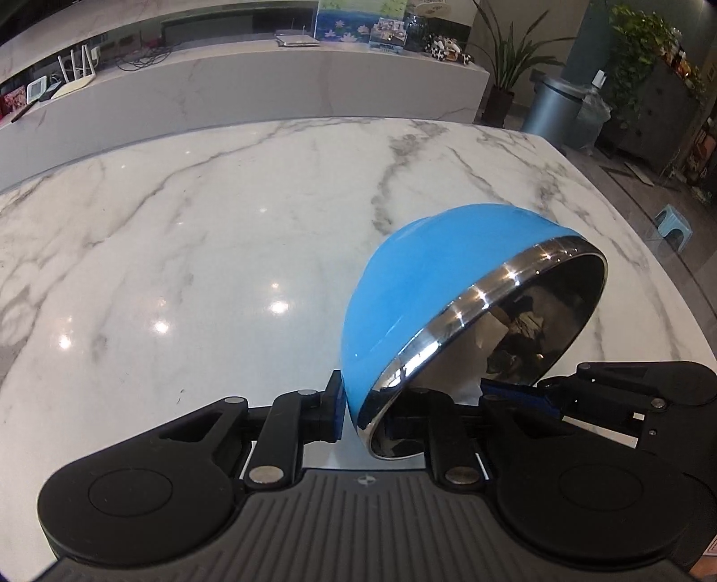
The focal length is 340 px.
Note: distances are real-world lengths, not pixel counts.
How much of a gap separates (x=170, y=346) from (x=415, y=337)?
0.165 meters

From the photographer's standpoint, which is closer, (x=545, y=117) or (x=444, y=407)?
(x=444, y=407)

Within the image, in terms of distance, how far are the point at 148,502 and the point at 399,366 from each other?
6.9cm

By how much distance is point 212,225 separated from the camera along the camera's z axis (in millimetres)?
245

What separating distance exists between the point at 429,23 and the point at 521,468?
167.7 centimetres

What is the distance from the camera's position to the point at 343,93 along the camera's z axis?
1.173 metres

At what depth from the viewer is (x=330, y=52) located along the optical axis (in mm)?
1010

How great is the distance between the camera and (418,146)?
0.371m

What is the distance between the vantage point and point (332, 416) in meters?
0.099

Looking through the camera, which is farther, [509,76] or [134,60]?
[509,76]

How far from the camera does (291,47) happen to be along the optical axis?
0.988 m

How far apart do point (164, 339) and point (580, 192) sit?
20.79 inches

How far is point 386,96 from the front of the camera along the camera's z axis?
1237mm

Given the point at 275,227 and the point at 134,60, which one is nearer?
the point at 275,227

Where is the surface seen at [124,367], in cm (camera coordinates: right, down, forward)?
(-14.9, 4.3, 16.6)

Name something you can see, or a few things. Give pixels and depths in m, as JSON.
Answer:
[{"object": "blue bowl", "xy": [429, 286], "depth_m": 0.089}, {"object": "marble table", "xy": [202, 233], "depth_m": 0.238}]

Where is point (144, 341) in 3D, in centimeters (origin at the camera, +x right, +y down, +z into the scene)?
(-14.0, 2.8, 17.8)

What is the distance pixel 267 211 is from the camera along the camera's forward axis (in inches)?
10.35
